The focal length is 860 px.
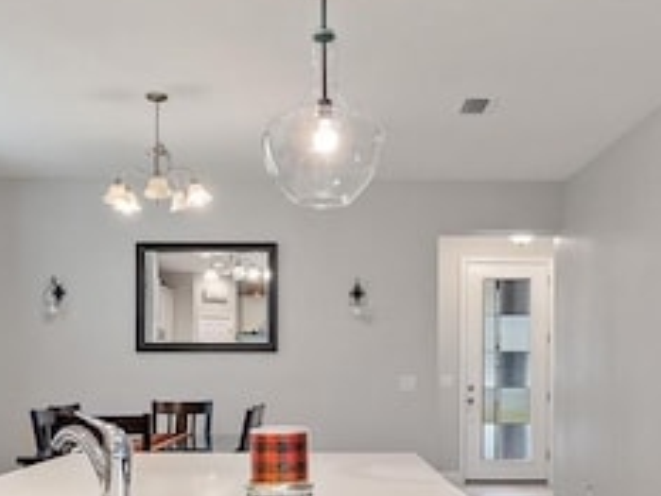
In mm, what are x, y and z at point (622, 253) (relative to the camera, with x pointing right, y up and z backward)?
(1803, -57, -5397)

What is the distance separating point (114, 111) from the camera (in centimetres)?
494

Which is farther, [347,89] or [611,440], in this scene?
[611,440]

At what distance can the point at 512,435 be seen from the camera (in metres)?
8.59

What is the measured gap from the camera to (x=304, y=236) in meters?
6.56

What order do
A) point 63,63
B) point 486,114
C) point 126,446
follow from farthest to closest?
point 486,114, point 63,63, point 126,446

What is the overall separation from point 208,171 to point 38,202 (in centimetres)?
136

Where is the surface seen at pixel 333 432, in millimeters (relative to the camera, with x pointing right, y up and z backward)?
(22, -1399, -6372)

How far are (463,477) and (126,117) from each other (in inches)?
189

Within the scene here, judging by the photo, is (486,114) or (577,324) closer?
(486,114)

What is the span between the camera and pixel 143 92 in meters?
4.61

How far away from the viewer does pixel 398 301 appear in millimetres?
6523

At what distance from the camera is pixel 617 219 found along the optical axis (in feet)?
18.1

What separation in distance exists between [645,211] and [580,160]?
3.51 feet

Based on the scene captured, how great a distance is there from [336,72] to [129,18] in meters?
1.01

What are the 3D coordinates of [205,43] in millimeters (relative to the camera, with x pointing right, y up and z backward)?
(-549, 871, -3973)

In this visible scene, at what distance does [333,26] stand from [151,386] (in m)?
3.50

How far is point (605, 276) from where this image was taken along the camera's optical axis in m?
5.69

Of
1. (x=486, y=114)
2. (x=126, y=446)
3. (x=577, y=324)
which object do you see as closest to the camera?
(x=126, y=446)

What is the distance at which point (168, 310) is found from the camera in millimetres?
6450

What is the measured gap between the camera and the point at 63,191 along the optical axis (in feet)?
21.6

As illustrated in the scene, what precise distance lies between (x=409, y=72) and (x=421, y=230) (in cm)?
239

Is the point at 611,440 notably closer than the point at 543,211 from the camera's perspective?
Yes
